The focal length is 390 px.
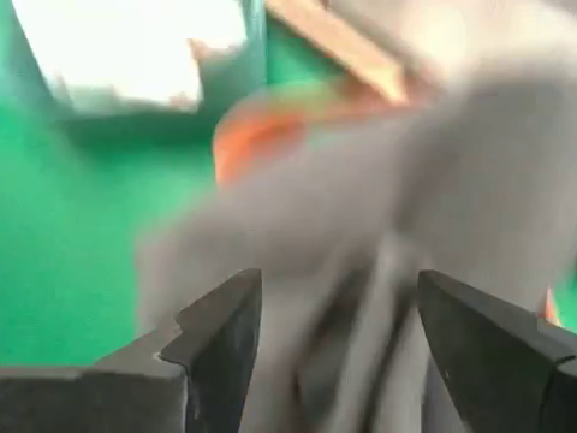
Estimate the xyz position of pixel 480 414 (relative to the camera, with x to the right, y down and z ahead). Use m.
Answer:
(0.040, 0.041, 0.078)

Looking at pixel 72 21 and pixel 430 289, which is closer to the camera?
pixel 430 289

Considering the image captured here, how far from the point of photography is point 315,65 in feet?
1.43

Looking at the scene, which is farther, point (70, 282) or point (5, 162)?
point (5, 162)

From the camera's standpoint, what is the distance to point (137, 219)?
0.40 m

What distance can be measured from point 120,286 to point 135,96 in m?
0.18

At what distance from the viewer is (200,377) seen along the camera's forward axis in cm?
6.3

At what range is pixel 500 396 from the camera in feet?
0.23

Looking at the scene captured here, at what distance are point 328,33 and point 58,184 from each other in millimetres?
341

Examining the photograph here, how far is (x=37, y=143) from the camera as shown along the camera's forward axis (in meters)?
0.46

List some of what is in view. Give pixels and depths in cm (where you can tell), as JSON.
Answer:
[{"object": "orange basket", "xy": [280, 120]}, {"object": "green table", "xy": [30, 241], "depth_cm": 41.2}, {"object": "dark grey towel", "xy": [451, 206]}]

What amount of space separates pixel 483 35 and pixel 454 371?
443 millimetres

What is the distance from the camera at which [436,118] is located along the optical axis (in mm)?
200

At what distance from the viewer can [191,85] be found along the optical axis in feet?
1.11

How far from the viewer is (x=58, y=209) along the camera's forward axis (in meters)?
0.42

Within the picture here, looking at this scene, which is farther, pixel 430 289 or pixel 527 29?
pixel 527 29

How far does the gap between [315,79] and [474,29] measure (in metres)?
0.19

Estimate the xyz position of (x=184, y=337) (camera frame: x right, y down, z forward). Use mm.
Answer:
(-18, 21, 68)
